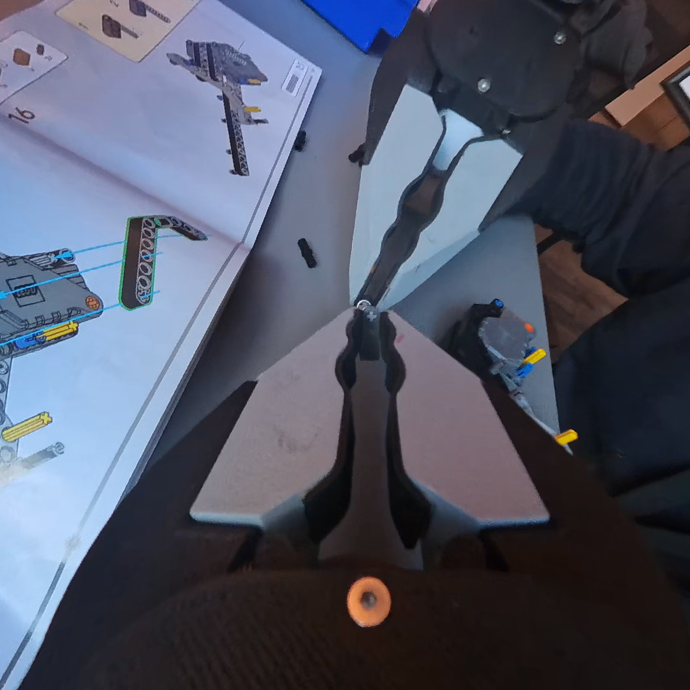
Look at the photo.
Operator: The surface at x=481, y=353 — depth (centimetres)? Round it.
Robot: About 18 cm from the camera.
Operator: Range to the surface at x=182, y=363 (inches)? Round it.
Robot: Around 5 in.
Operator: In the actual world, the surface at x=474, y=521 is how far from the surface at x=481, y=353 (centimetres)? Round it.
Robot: Best guess: 13 cm.
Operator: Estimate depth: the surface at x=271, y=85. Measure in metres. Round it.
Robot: The camera is 0.25 m from the surface at x=271, y=85.
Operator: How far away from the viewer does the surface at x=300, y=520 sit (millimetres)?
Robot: I'd say 68 mm.
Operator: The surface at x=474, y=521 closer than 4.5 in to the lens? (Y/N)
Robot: Y
